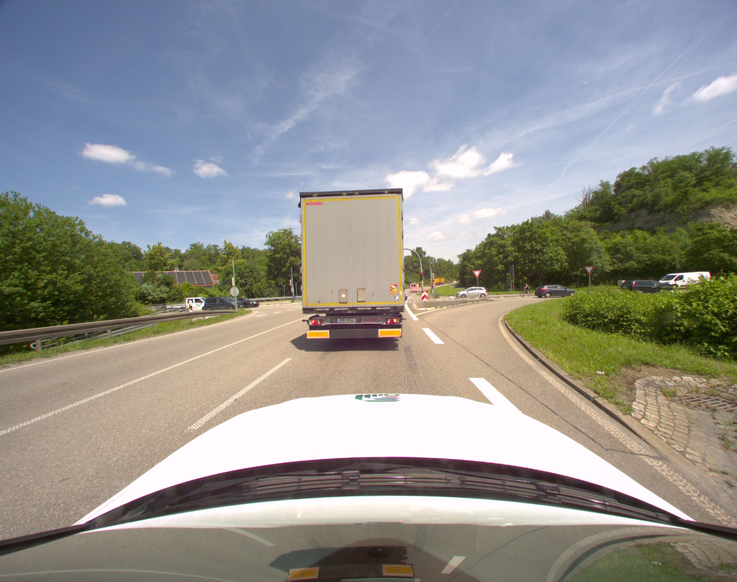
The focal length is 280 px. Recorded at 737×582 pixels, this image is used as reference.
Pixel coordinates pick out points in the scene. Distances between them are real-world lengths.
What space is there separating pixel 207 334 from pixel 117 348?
271 centimetres

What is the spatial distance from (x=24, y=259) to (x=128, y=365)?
14.7 m

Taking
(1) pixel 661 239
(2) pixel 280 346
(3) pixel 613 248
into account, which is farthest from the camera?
(3) pixel 613 248

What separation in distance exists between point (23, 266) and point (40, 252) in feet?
11.9

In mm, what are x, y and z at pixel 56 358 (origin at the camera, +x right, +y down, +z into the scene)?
(-8196, 1755, 7129)

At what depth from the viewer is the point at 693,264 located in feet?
145

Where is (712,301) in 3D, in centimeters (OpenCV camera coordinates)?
(635, 22, 516)

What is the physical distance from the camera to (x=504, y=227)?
5161 centimetres

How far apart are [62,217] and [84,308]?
500cm

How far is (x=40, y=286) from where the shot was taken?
13647 millimetres

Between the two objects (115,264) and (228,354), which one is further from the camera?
(115,264)

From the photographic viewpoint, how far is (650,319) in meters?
6.46

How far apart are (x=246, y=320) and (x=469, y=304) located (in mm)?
17514

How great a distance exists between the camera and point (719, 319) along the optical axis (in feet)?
16.5

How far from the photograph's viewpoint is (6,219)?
13.3 m

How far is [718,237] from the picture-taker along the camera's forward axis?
4125 centimetres

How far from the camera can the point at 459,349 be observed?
22.4 feet

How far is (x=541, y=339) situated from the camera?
679 cm

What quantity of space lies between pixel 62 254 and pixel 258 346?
15.1 m

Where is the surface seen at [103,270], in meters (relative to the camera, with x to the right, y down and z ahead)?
(-16.12, -1.11, 16.43)

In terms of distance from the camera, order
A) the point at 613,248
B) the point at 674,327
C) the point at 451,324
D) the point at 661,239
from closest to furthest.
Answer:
the point at 674,327, the point at 451,324, the point at 661,239, the point at 613,248

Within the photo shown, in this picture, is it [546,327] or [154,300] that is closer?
[546,327]

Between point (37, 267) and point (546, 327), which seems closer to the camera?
point (546, 327)
